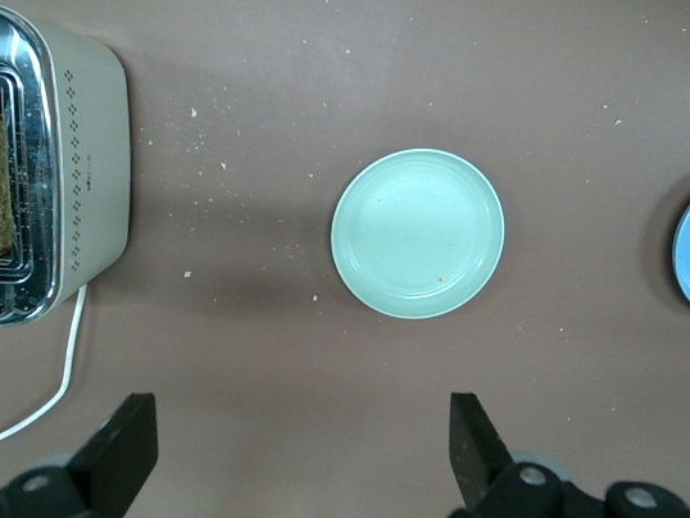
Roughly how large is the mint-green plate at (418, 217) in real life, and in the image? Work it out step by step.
Physical size ≈ 19.8 cm
Edges: (331, 233), (503, 233)
Size in the image = 503 - 331 = 172 px
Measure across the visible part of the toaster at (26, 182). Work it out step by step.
Physical size ≈ 23.0 cm
Edges: (26, 18), (26, 319)
Size in the image = 319 - 18 = 301 px
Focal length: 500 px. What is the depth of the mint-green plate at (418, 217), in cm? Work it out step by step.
Distance = focal length * physical size / size in the image = 500 * 19.8 / 172 = 57.6 cm
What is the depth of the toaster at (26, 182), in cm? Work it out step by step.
Distance = focal length * physical size / size in the image = 500 * 23.0 / 301 = 38.2 cm
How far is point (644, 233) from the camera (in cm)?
60.2
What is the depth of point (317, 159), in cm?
56.1
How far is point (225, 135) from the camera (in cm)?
54.9
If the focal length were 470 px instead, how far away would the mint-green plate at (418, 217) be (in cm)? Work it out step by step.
Distance = focal length * physical size / size in the image = 470 * 19.8 / 172 = 54.1 cm
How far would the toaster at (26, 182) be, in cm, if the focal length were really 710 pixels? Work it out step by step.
Distance = focal length * physical size / size in the image = 710 * 23.0 / 301 = 54.3 cm
